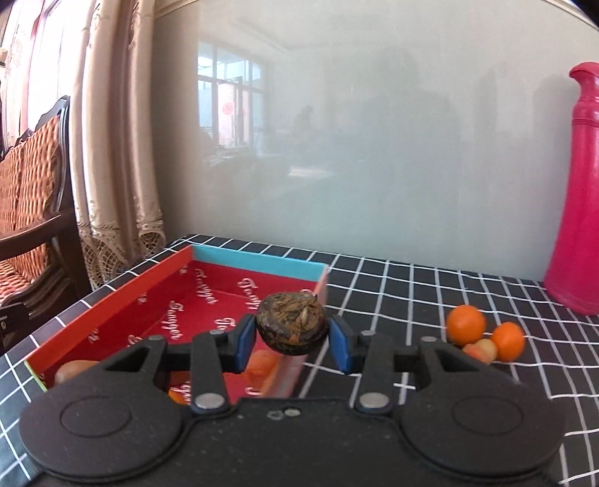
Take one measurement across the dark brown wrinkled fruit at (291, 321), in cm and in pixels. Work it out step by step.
Actual size ≈ 3.1 cm
Endpoints: (289, 291), (295, 356)
Apparent size = √((295 - 289)² + (356 - 291)²) = 65 px
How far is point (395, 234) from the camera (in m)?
0.445
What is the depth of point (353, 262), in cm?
41.9
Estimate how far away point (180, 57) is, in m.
0.458
